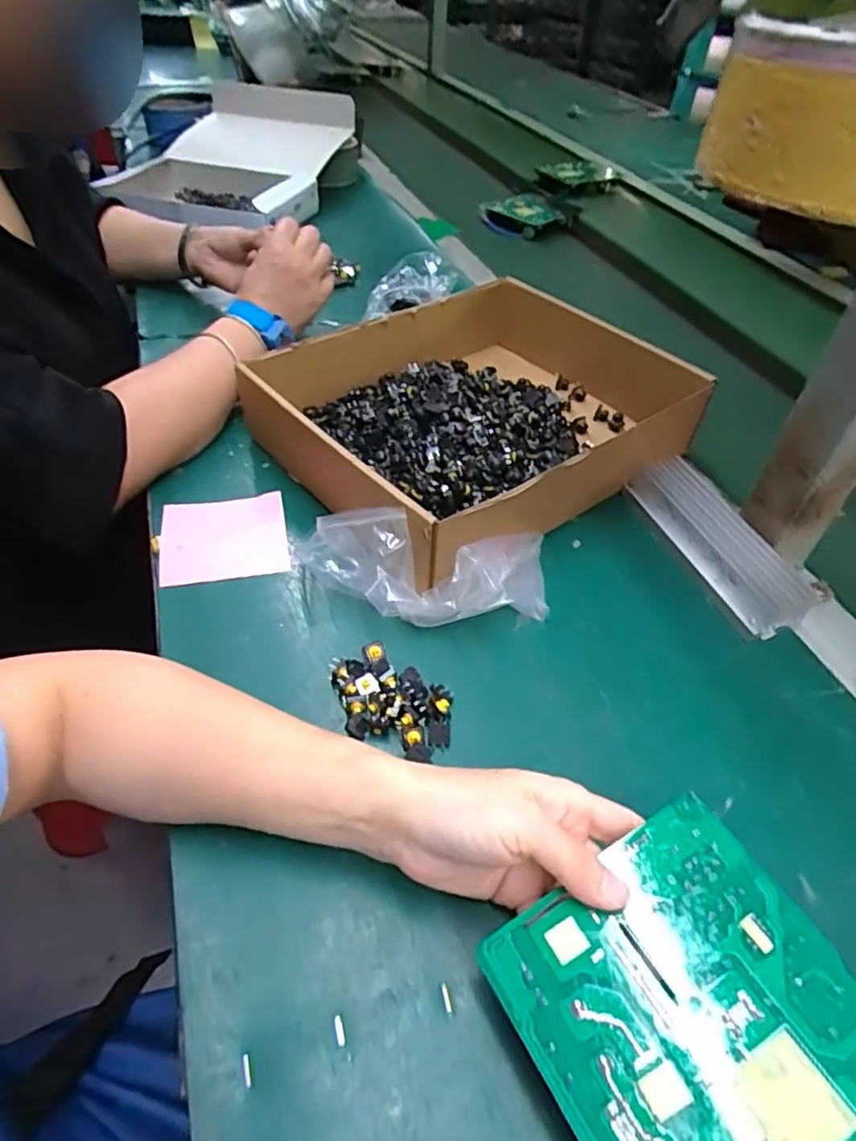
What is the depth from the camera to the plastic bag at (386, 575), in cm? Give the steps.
Opposite edges: (294, 548), (544, 593)
Actual size across the view ≈ 16.3 cm
Size in the image = √((544 − 294)² + (593 − 548)²) = 254 px
Focal length ≈ 640 px
Depth = focal length × actual size ÷ size in the image = 640 × 16.3 ÷ 254 = 41.1 cm
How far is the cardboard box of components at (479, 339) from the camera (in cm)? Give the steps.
Opposite edges: (317, 502), (699, 369)
Actual size across the view ≈ 33.8 cm
Size in the image = √((699 − 317)² + (502 − 369)²) = 404 px
Depth = focal length × actual size ÷ size in the image = 640 × 33.8 ÷ 404 = 53.5 cm
